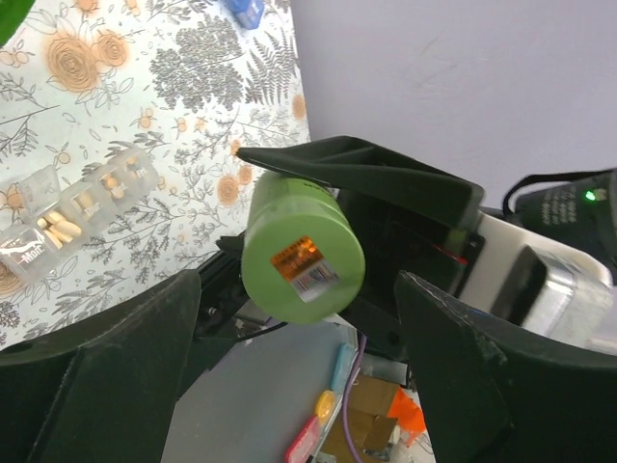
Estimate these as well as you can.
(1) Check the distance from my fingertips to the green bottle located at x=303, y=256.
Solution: I estimate 1.0 centimeters.
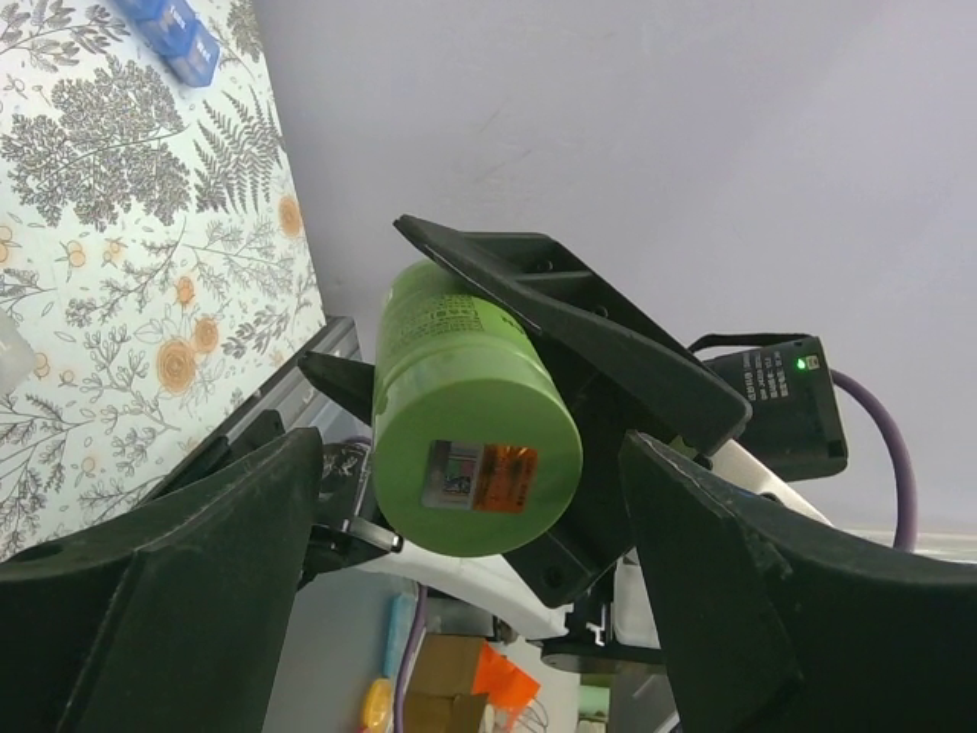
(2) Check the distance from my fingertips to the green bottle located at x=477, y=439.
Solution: I estimate 1.6 centimeters.
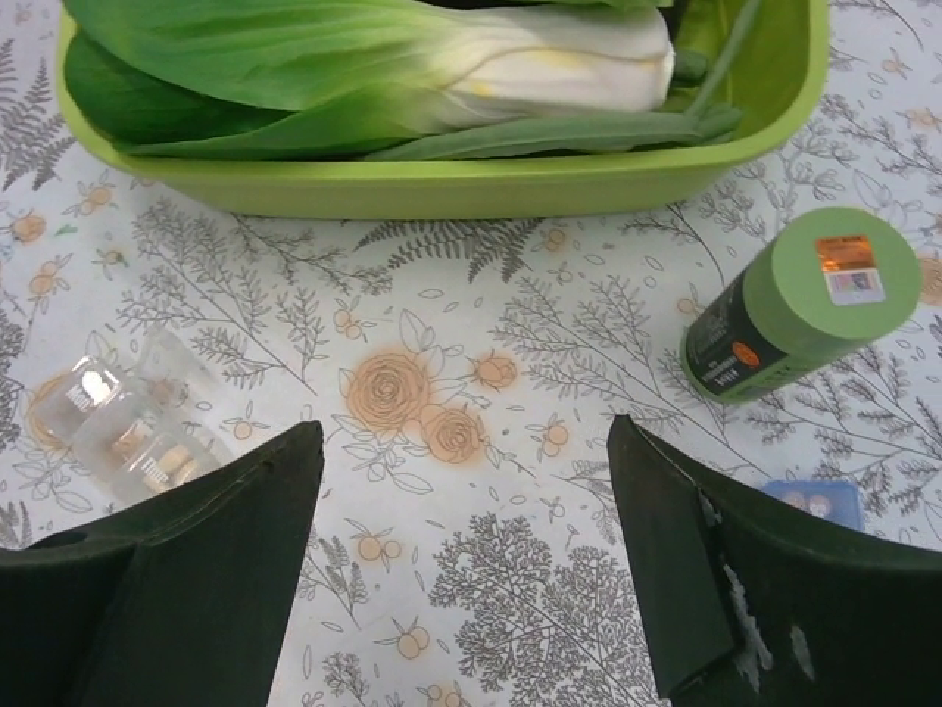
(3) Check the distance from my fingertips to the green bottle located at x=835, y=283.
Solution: I estimate 13.8 centimeters.
